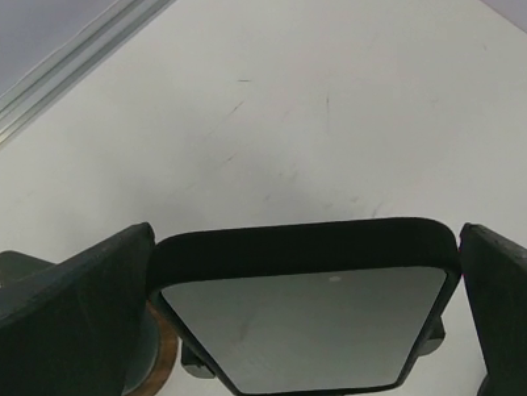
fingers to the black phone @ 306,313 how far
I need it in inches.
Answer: 0.9 in
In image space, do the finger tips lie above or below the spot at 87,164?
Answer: below
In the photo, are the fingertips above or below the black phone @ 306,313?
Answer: above
